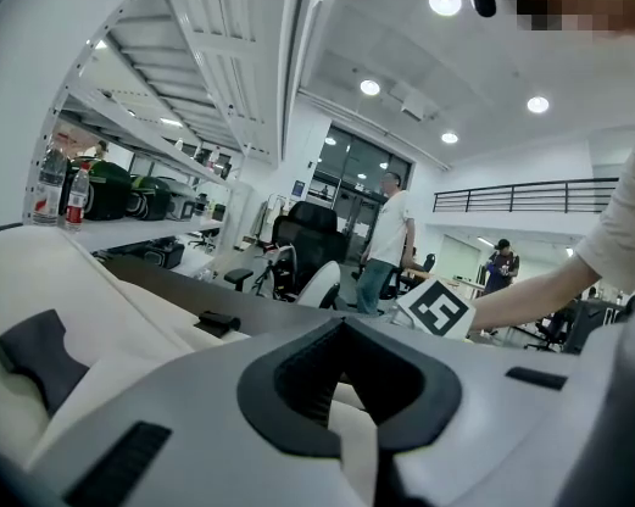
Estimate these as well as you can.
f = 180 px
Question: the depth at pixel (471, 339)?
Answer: 1.6 ft.

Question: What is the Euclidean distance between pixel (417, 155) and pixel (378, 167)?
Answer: 5.3 ft.

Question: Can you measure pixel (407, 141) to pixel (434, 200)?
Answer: 7.9 ft.

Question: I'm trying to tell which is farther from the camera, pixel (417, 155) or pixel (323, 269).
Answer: Pixel (417, 155).

